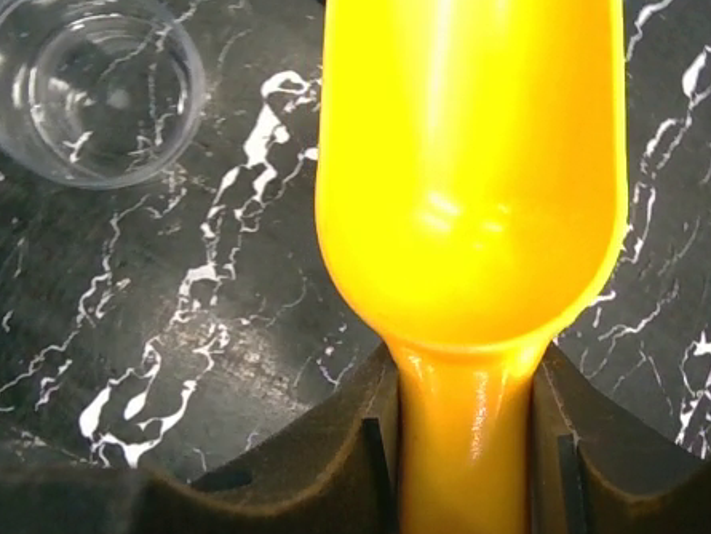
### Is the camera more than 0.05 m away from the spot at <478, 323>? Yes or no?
yes

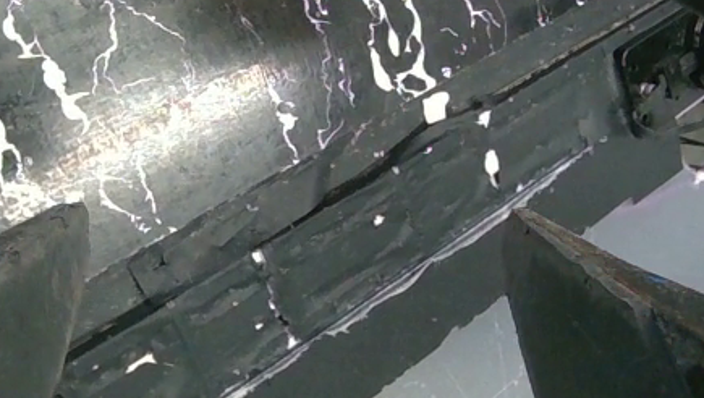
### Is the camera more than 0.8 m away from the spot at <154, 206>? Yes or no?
no

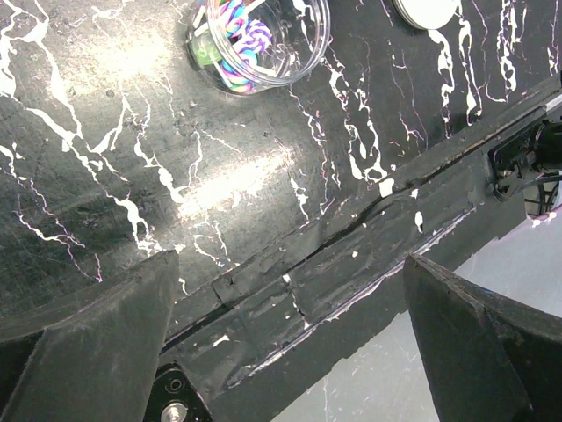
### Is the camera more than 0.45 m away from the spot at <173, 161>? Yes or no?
no

